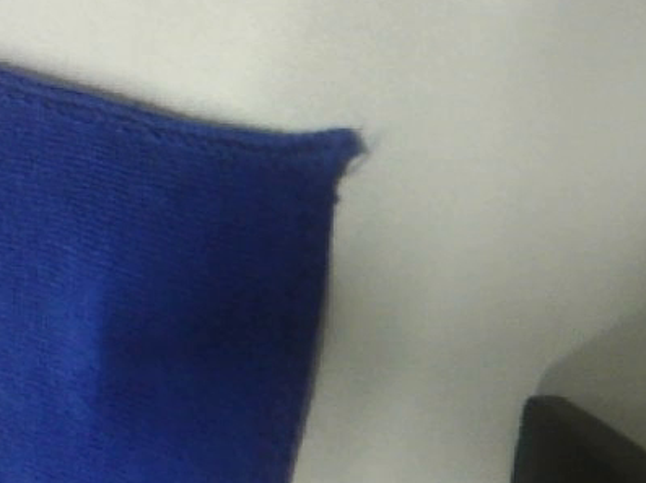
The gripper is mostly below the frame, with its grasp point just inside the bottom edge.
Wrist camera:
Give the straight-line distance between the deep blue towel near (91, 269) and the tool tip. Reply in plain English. 4.3 centimeters, roughly.
